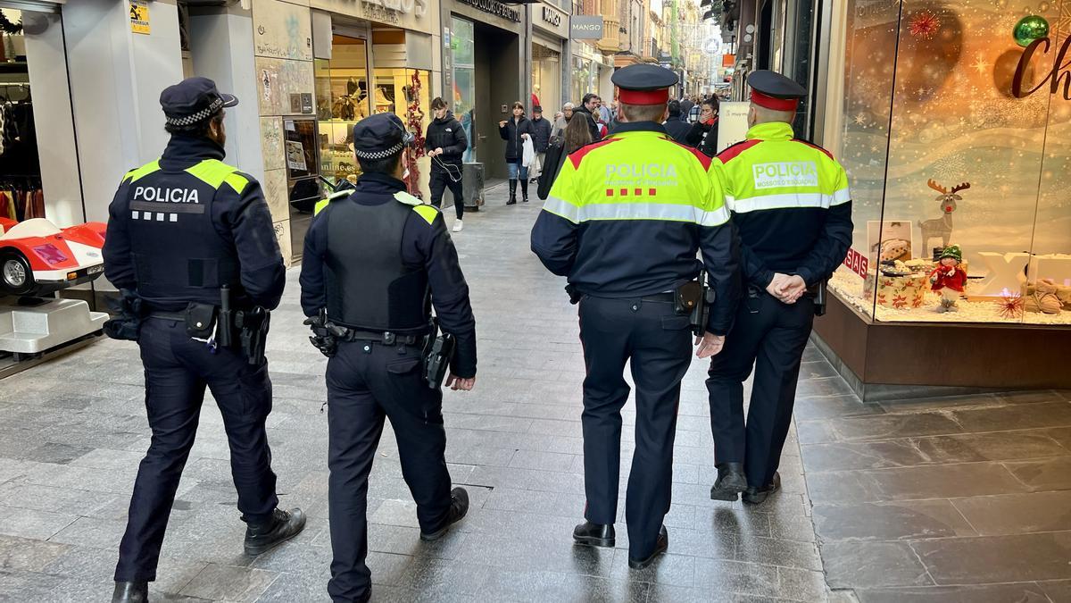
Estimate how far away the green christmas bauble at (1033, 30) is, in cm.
661.3
